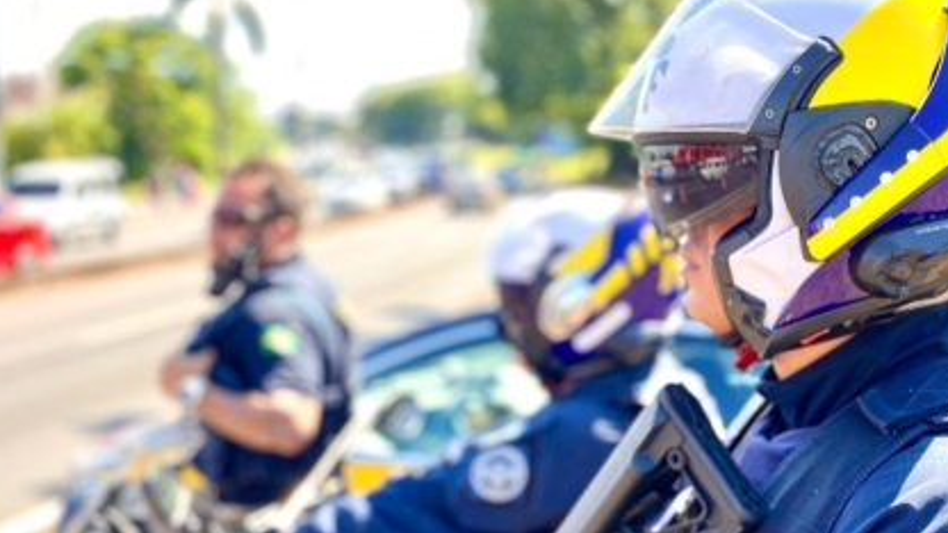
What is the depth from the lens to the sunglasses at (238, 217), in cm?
392.0
